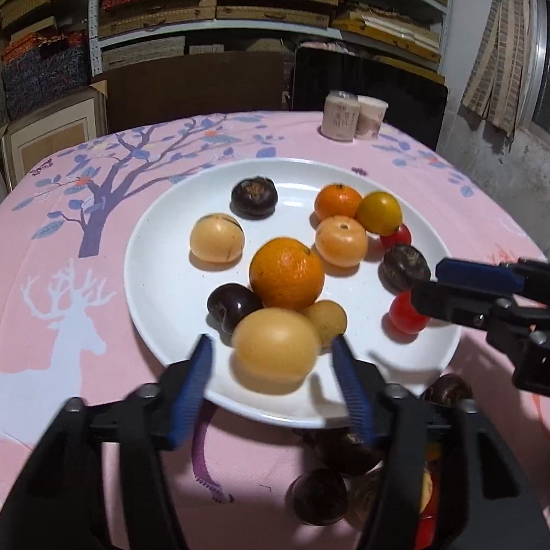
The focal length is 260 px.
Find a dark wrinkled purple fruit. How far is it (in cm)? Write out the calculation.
Pixel: (254, 196)
Opposite edges: (231, 196), (278, 196)
Span in pixels = 278 - 231 = 47 px
Physical span: about 4.3 cm
Distance from the camera = focal length * physical span / span in pixels = 260 * 4.3 / 47 = 23.8 cm
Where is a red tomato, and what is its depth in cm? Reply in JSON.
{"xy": [404, 318], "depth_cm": 15.2}
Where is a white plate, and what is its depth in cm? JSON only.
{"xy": [166, 291], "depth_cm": 17.1}
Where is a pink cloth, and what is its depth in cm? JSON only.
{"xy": [59, 233], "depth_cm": 21.8}
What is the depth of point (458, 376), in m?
0.13
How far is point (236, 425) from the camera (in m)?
0.13
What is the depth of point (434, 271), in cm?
19.4
